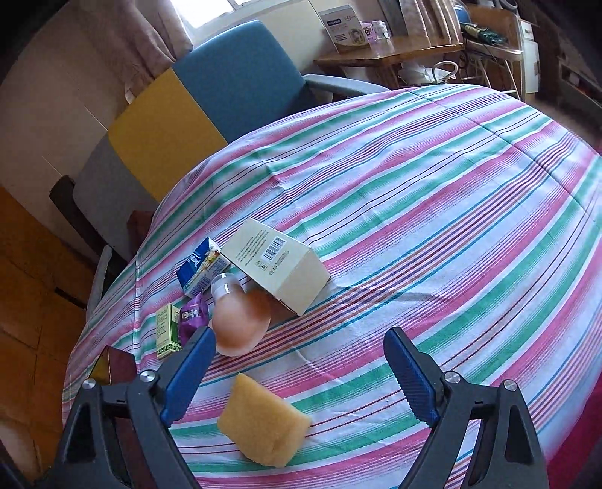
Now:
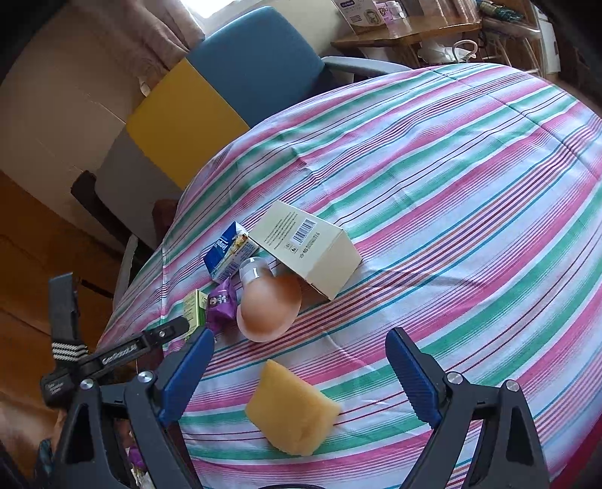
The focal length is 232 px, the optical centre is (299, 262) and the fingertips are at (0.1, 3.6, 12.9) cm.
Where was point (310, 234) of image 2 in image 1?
[280, 252]
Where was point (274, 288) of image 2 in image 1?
[245, 304]
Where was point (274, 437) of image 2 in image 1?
[248, 449]
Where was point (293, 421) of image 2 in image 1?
[266, 433]
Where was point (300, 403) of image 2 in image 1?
[272, 415]
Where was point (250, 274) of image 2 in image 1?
[221, 289]
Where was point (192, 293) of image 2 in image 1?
[165, 307]
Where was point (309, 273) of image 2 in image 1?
[278, 290]
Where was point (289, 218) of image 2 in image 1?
[260, 236]
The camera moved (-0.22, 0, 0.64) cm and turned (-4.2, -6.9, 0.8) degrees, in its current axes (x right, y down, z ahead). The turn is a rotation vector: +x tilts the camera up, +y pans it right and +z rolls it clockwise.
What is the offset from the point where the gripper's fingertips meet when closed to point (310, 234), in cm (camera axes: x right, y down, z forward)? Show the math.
In image 1: (280, 252)
Lens distortion: small
Without the rotation = (280, 252) rotated by (4.2, 6.9, -0.8) degrees = (308, 235)
Shift in x = 308 - 310 = -2 px, too small to triangulate
Depth ~ 19.0 cm
Right of the camera = (x - centre x) * depth / focal length = (310 - 299) * 19.0 / 232 = 0.9 cm
Down from the camera = (y - centre y) * depth / focal length = (234 - 262) * 19.0 / 232 = -2.3 cm
Offset = (right, down, depth) - fingertips = (0.9, -2.3, 19.0) - (0.1, 3.6, 12.9) = (0.8, -5.9, 6.1) cm
Between the fingers? no
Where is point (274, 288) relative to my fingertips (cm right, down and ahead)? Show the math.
In image 1: (245, 304)
Lens distortion: small
Without the rotation = (245, 304) rotated by (4.2, 6.9, -0.8) degrees = (275, 286)
Shift in y = 286 - 288 = -2 px, too small to triangulate
Depth ~ 20.9 cm
Right of the camera = (x - centre x) * depth / focal length = (274 - 299) * 20.9 / 232 = -2.3 cm
Down from the camera = (y - centre y) * depth / focal length = (288 - 262) * 20.9 / 232 = 2.3 cm
Offset = (right, down, depth) - fingertips = (-2.3, 2.3, 20.9) - (0.1, 3.6, 12.9) = (-2.4, -1.3, 8.0) cm
Between the fingers? no
